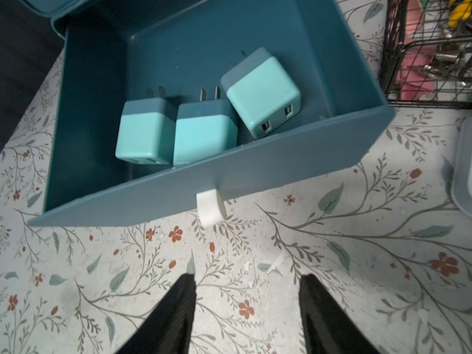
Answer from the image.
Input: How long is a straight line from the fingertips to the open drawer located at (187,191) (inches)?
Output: About 2.2 inches
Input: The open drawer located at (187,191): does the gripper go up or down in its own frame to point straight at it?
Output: Up
